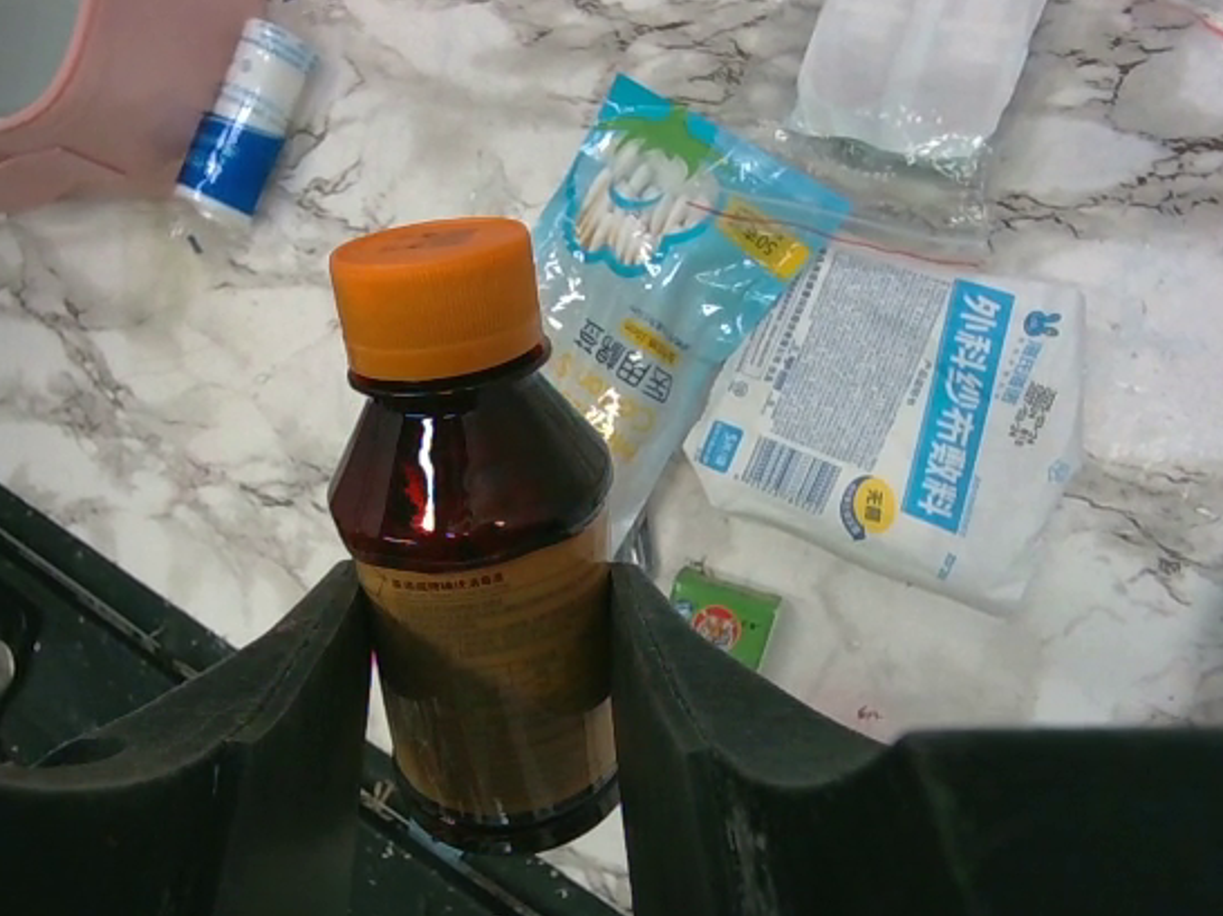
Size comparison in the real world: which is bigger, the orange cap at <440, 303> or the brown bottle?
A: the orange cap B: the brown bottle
B

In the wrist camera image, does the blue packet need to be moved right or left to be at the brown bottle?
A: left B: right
A

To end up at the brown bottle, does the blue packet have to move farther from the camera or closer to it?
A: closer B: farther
A

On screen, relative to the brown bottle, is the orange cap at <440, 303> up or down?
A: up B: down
A

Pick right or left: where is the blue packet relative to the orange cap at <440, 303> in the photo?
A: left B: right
B

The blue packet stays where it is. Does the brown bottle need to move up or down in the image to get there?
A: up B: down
A

